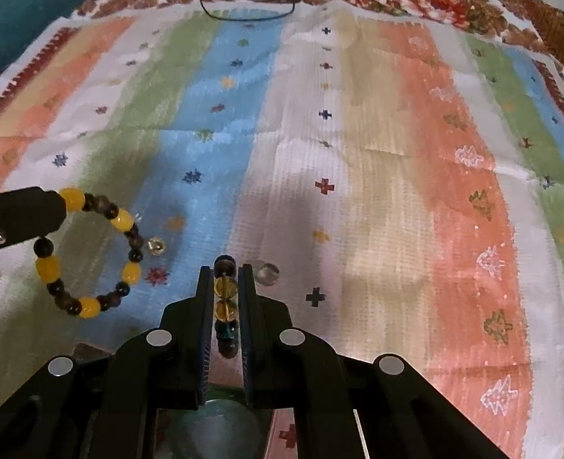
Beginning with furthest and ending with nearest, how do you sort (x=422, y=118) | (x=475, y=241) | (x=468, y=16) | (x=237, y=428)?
(x=468, y=16) > (x=422, y=118) > (x=475, y=241) > (x=237, y=428)

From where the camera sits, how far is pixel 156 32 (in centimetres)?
49.8

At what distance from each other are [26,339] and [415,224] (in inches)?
15.49

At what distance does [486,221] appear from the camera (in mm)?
298

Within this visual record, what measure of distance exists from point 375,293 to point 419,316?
0.151 feet

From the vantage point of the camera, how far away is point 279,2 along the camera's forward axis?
558mm

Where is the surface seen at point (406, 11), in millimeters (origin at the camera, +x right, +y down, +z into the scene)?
(300, -465, 546)

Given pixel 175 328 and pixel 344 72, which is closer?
pixel 175 328

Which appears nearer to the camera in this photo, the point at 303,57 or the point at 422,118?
the point at 422,118

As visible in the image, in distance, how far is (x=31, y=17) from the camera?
494mm

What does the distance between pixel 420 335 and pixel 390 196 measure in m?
0.139

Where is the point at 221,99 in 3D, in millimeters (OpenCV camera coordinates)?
(-77, -170, 389)

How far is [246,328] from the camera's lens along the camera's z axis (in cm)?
8.7

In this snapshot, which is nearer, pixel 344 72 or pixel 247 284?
pixel 247 284

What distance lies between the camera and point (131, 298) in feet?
0.843

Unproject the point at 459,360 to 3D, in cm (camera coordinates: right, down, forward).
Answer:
(15.8, 11.5, 23.0)

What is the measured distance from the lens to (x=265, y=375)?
0.073m

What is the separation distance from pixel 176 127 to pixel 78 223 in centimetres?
16.7

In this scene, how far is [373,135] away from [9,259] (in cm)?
44.4

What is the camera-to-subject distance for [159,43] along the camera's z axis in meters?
0.475

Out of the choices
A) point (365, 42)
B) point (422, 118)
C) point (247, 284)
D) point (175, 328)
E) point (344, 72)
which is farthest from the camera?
point (365, 42)

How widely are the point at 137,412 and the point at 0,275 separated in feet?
1.106

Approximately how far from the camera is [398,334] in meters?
0.244
